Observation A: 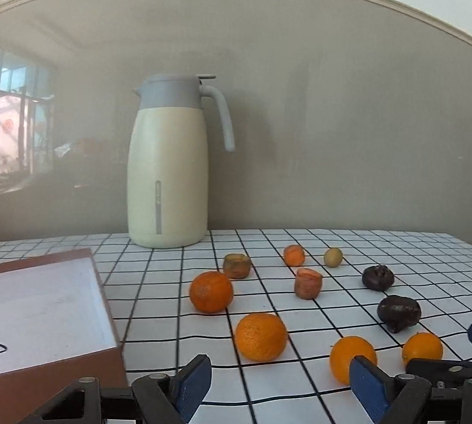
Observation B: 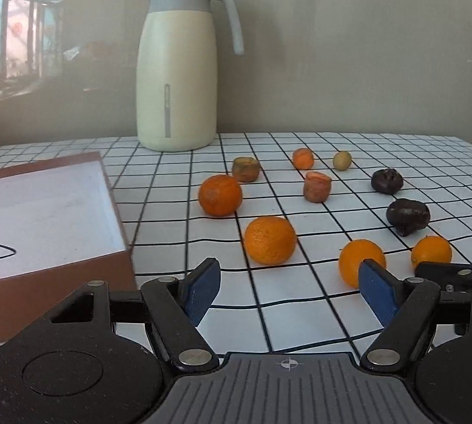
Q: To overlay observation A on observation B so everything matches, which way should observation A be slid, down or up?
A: up
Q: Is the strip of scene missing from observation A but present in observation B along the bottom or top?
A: bottom
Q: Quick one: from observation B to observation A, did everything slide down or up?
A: down
